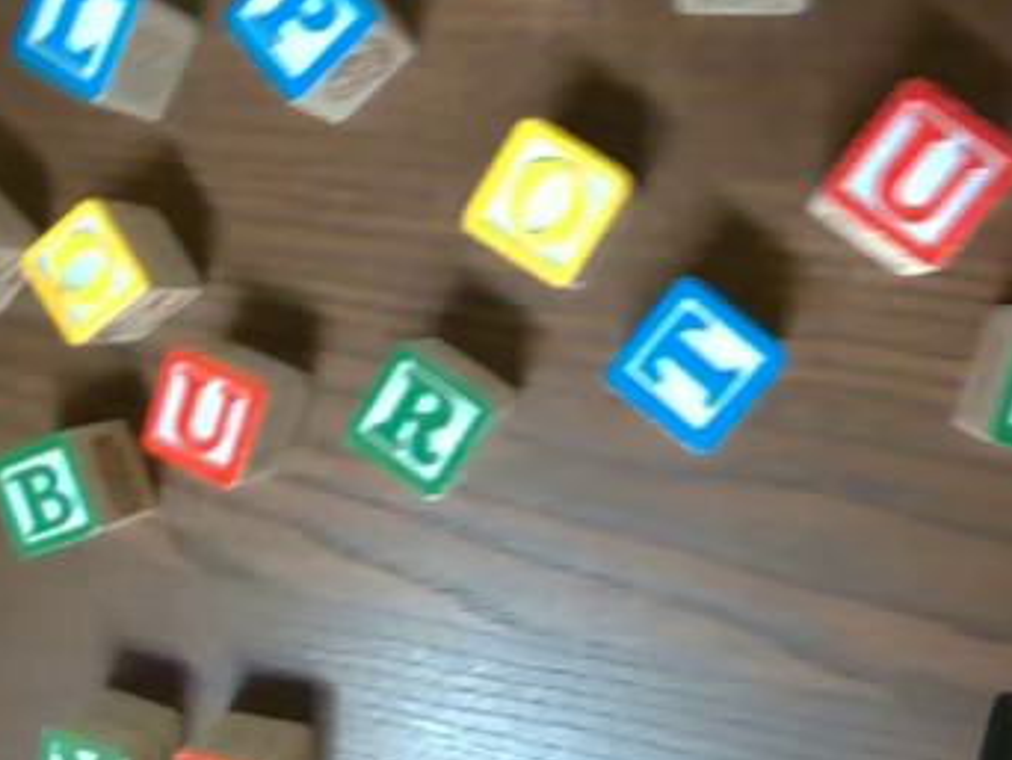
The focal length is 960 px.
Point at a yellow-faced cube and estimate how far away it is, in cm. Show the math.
Location: (557, 190)
Edge pixels: (511, 258), (581, 145)
Size in pixels = sqrt((581 - 511)^2 + (258 - 145)^2) = 133 px
Actual size: about 3.0 cm
Distance = focal length * actual size / size in pixels = 960 * 3.0 / 133 = 21.7 cm
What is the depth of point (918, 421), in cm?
23.6
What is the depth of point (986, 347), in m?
0.221
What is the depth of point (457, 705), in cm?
28.0
